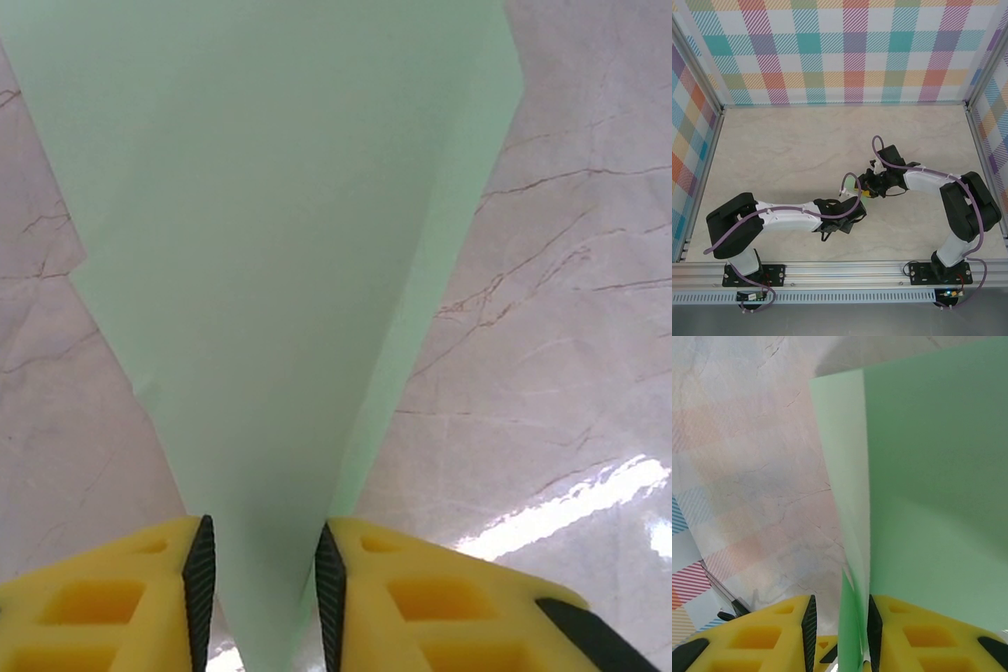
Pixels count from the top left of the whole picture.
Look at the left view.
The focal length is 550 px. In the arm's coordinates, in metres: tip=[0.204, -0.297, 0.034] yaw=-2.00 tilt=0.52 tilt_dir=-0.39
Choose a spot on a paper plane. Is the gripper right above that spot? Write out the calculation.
Paper plane: pixel (267, 211)
Spot straight below the gripper: (265, 517)
Offset right in the picture ≈ 0.001 m
Offset up in the picture ≈ 0.062 m
Picture right, in the arm's axes = (cos(yaw), sin(yaw)) = (cos(-2.00), sin(-2.00)) = (-0.416, -0.909)
Picture up, in the arm's axes = (-sin(yaw), cos(yaw)) = (0.909, -0.416)
Move = offset right * picture right + offset up * picture up = 0.001 * (-0.416, -0.909) + 0.062 * (0.909, -0.416) = (0.056, -0.027) m
Goal = tip + move = (0.204, -0.297) + (0.056, -0.027) = (0.260, -0.324) m
Length of the move = sqrt(0.056^2 + (-0.027)^2) = 0.062 m
Lined up (within 0.02 m)? 0.062 >= 0.02, so no
